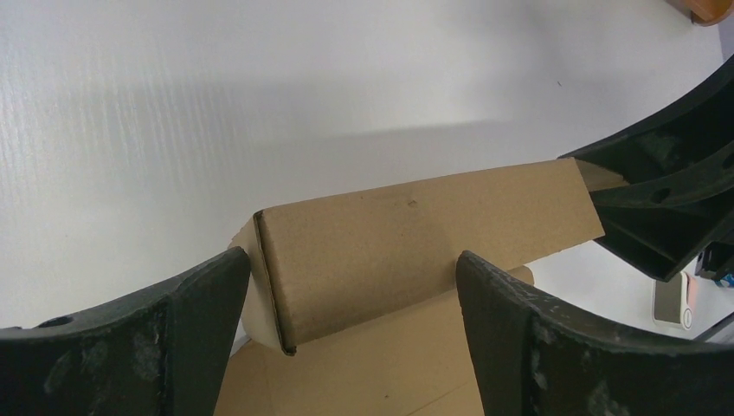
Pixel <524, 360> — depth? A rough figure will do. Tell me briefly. I'd say 8 cm.
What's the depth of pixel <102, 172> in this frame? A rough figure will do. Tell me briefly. Approximately 18 cm.
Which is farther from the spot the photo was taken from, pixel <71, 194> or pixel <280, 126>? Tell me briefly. Probably pixel <280, 126>.
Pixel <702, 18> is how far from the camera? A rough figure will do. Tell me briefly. I'd say 48 cm.
